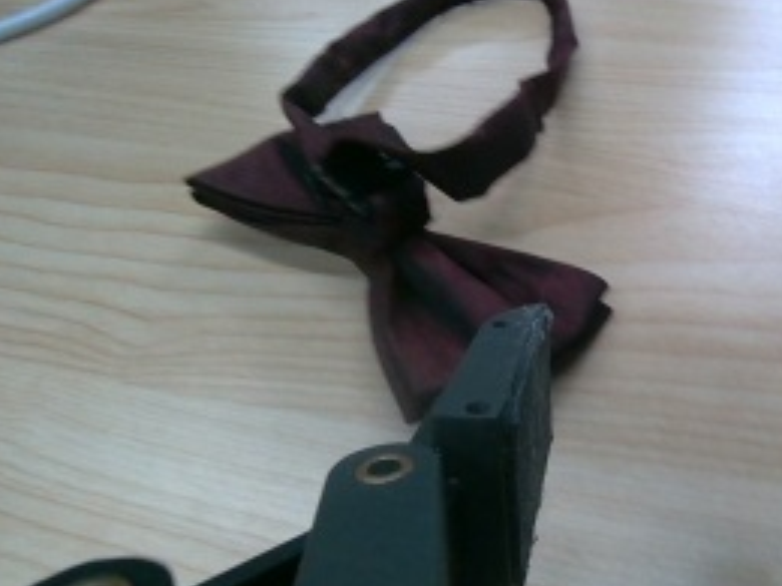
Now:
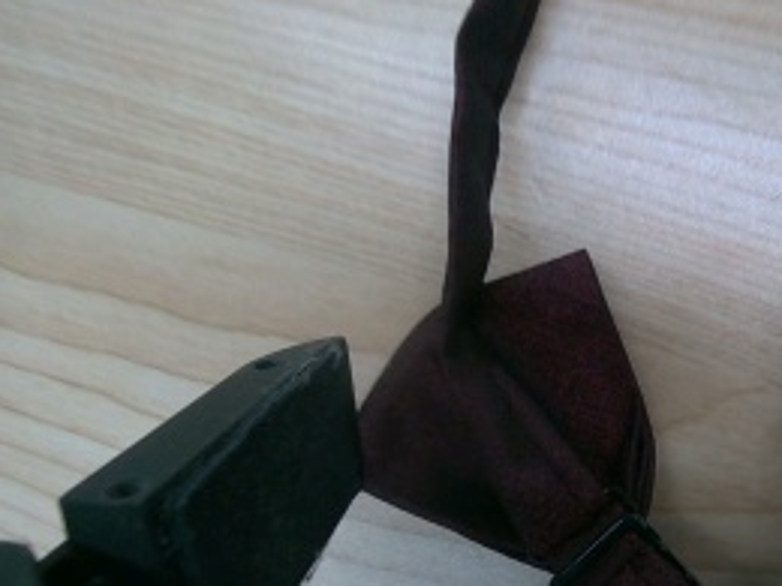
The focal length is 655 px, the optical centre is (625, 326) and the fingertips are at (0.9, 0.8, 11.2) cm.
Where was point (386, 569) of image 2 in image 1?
[192, 291]
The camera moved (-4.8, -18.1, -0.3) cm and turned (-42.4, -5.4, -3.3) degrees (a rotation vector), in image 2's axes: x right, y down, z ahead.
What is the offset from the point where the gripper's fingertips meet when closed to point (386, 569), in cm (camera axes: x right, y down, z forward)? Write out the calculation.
Match in image 1: (192, 291)
Lens distortion: small
Corrected for the turn = (192, 291) rotated by (42.4, 5.4, 3.3) degrees = (139, -351)
Disparity in y = -351 - 569 = -920 px
Pixels from centre = -351 - 326 = -677 px
Depth = (focal length * move down - pixels from centre * move ahead) / disparity = (655 * (-18.1) - (-677) * (-0.3)) / (-920) = (-11855.5 - 203.1) / (-920) = -12058.6 / (-920) = 13.1 cm
Right of the camera = (x - centre x) * depth / focal length = (386 - 625) * 13.1 / 655 = -4.8 cm
Down from the camera = (y - centre y) * depth / focal length = (569 - 326) * 13.1 / 655 = 4.9 cm
From the fingertips = (right, down, depth) - fingertips = (-4.8, 4.9, 13.1) - (0.9, 0.8, 11.2) = (-5.7, 4.1, 1.9) cm
Is that point where the fingertips would close? no
